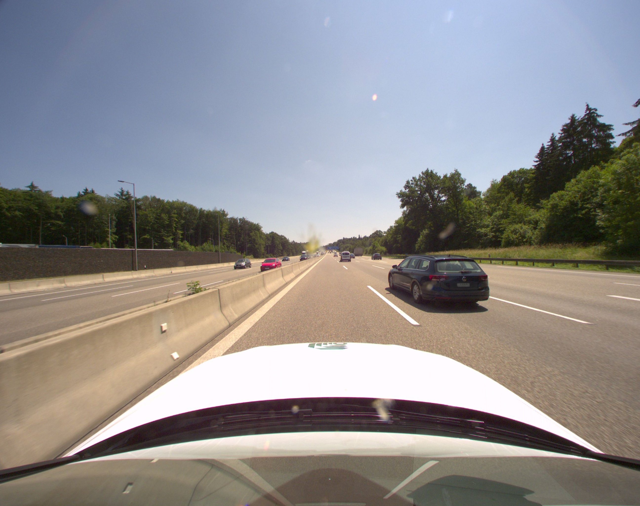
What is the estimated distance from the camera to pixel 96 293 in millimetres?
15116

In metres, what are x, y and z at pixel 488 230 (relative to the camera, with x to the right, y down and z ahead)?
(34.84, -4.33, 51.05)

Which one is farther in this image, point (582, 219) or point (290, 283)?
point (582, 219)

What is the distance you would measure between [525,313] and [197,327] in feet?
23.3

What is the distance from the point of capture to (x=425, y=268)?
700 cm

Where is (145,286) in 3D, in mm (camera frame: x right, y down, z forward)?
(-13094, 2542, 17539)

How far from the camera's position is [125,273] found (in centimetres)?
2712

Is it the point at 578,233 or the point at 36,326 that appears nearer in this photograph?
the point at 36,326

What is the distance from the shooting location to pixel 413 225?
73.3 meters

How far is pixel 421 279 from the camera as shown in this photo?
6.73 m

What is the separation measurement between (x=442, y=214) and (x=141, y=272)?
61.0 metres

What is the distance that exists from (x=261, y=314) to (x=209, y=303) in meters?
1.62

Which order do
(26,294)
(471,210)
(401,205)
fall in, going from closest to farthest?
(26,294) → (471,210) → (401,205)

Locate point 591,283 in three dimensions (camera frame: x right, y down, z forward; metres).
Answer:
(11.70, 1.37, 10.51)

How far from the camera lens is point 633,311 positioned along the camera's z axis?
579 cm

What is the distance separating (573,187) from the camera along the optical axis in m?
32.6

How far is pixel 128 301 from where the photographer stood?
36.0 feet

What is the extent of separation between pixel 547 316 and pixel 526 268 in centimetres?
1783

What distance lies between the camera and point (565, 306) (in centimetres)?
638

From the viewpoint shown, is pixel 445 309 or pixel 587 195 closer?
pixel 445 309

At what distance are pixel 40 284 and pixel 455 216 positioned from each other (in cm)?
6664

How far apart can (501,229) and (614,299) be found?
51014 millimetres

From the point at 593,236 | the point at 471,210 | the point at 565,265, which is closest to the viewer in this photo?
the point at 565,265
